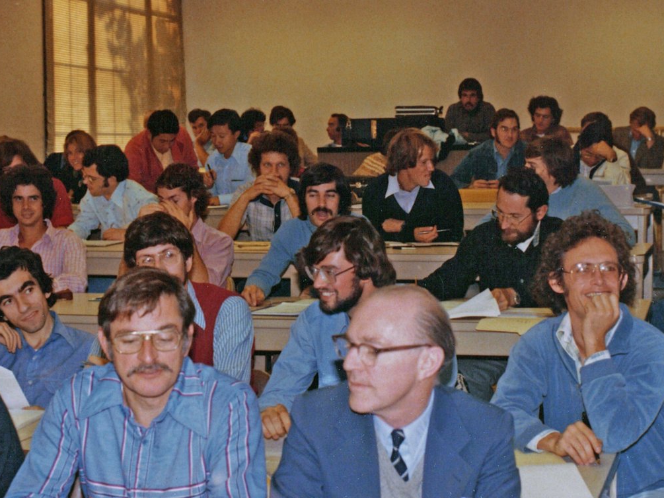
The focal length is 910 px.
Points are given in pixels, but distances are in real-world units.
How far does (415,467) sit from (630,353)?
78cm

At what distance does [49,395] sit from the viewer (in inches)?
114

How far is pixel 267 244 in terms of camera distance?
5.04 m

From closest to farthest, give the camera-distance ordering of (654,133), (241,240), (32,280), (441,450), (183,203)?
1. (441,450)
2. (32,280)
3. (183,203)
4. (241,240)
5. (654,133)

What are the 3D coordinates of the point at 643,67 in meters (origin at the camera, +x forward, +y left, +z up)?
(10.61, -3.68, 2.14)

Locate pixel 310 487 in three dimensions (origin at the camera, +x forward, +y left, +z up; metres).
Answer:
(1.66, 0.04, -0.44)

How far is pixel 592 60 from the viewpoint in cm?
1080

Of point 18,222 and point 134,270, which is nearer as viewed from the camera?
point 134,270

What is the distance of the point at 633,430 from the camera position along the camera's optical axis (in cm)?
202

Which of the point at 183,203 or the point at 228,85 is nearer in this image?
the point at 183,203

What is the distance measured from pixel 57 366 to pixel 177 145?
216 inches

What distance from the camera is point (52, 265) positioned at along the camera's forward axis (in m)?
4.41

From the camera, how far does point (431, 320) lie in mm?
1646

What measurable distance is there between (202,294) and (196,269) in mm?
898

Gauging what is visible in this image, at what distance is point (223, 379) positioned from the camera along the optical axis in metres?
1.93

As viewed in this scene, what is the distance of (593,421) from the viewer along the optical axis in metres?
2.05

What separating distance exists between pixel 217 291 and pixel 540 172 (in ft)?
7.74

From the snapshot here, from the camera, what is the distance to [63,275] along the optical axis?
4.35 meters

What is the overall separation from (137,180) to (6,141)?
106 centimetres

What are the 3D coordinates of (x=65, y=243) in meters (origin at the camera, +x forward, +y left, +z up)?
(4.44, 1.29, 0.03)

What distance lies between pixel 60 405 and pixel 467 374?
1.97 metres

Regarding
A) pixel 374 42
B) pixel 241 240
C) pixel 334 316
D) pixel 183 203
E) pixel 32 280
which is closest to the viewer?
pixel 334 316

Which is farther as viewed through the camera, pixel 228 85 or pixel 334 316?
pixel 228 85
